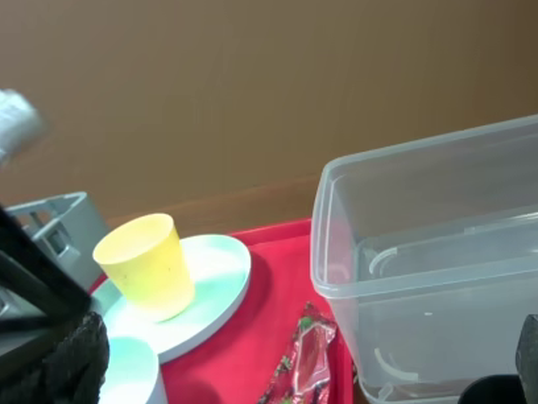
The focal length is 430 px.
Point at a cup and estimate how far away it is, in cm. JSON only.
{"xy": [139, 258], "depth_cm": 36.7}
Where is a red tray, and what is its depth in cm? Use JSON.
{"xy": [215, 376], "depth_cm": 33.5}
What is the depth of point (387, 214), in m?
0.408
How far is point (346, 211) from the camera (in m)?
0.391
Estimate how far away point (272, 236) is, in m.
0.492
